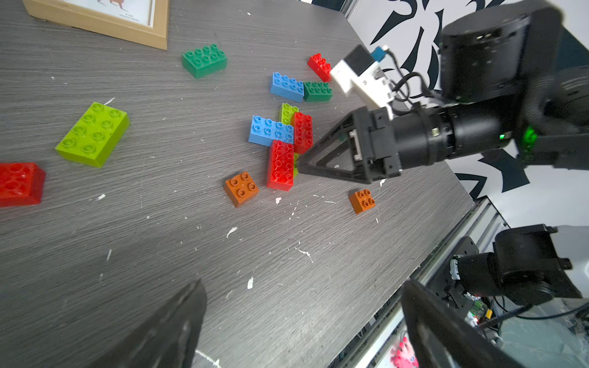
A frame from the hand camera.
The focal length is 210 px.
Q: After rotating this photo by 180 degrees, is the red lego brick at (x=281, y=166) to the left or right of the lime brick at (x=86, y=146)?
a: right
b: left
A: b
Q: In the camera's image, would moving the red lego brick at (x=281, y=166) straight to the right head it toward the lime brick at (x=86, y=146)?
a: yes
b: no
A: b
